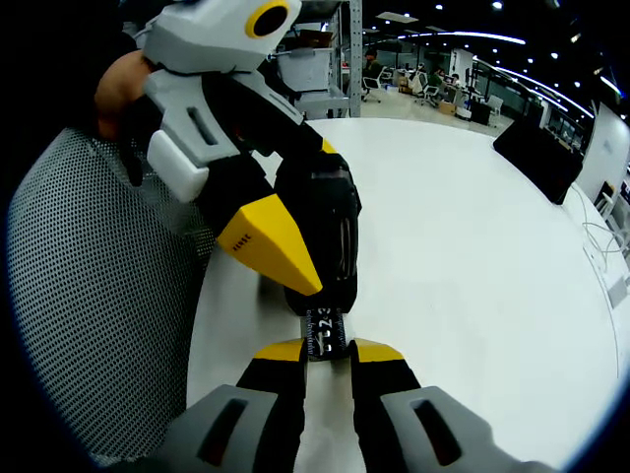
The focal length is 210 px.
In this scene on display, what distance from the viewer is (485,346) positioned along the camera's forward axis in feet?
0.354

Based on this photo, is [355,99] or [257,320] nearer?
[257,320]

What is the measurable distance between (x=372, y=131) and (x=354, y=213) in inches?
13.25

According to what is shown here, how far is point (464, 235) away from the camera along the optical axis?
0.180 metres

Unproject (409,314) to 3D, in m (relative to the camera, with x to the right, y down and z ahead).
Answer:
(0.062, 0.052, 0.135)

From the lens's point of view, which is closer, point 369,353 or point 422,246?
point 369,353

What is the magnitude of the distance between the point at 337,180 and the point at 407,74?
5.290 m

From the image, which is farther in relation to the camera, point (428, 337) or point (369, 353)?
point (428, 337)

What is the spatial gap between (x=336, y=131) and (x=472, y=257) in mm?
323

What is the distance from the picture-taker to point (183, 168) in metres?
0.061

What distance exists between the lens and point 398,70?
11.144 feet

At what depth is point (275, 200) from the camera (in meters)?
0.085

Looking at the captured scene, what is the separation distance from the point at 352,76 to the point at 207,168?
36.64 inches

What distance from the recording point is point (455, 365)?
10.5cm

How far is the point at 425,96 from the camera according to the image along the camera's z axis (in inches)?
127.63

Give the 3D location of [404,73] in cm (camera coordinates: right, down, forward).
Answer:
(187.2, -388.7, 336.2)

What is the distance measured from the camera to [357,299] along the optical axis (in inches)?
5.77
